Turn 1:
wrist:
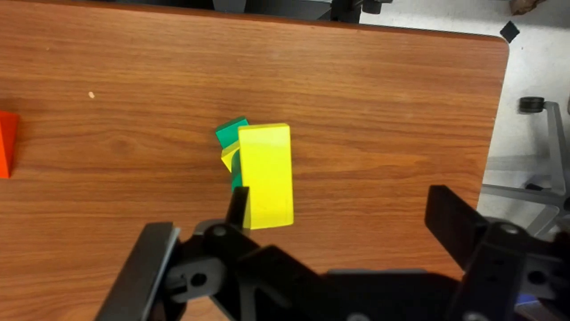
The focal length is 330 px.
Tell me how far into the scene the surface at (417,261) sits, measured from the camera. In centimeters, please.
Looks like 37.0 centimetres.
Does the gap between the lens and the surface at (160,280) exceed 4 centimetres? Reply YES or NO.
YES
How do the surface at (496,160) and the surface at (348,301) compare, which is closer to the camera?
Pretty sure it's the surface at (348,301).
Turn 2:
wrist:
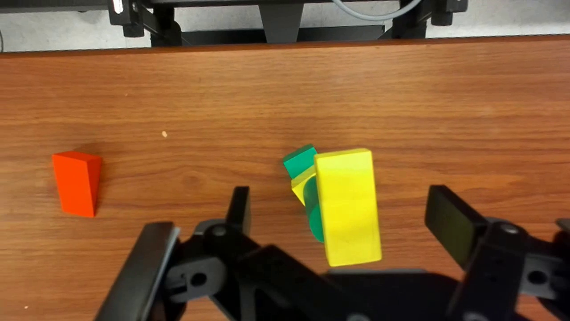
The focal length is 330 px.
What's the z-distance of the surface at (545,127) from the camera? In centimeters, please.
Depth: 28.8 centimetres.
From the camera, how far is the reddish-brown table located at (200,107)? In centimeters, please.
Its depth is about 29.2 centimetres.
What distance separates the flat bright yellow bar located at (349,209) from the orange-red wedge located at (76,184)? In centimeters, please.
Approximately 25.2 centimetres.
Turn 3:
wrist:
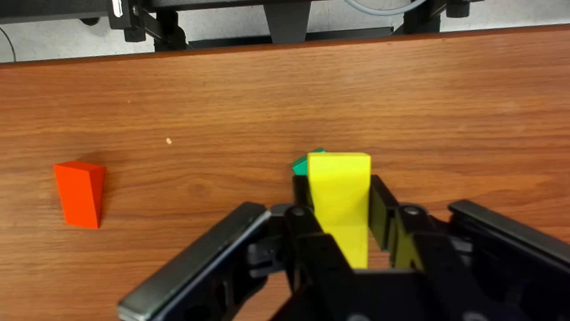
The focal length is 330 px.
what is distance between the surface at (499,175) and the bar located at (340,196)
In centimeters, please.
Roughly 19.2 centimetres in a straight line.
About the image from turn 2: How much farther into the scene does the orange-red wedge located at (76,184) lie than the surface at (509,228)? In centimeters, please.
The orange-red wedge located at (76,184) is farther by 16.9 centimetres.
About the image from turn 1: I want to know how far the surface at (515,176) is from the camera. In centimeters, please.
The depth is 123.1 centimetres.
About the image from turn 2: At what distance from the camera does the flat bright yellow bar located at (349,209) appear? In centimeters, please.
Maybe 15.5 centimetres.
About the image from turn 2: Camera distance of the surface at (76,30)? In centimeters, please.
It's 102.3 centimetres away.
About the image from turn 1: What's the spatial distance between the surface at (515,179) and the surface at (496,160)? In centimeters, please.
Around 12.2 centimetres.
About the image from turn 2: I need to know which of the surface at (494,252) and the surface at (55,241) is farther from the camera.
That would be the surface at (55,241).
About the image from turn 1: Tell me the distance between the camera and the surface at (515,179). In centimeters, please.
Somewhere near 123.4 centimetres.
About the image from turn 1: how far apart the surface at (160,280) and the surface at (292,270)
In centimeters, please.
Roughly 3.6 centimetres.
